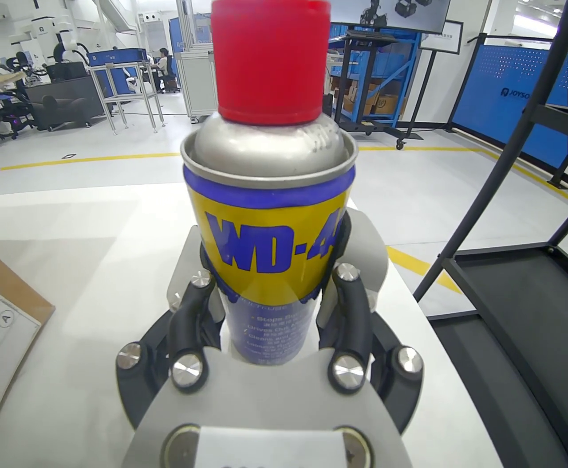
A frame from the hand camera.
what depth is the spot at (379,140) at
I need it in cm.

approximately 234 cm

How far back from the lens is the spot at (469,56) in cm?

approximately 214 cm

How much more depth does the spot at (52,82) have than the spot at (247,329) in cm?

approximately 275 cm

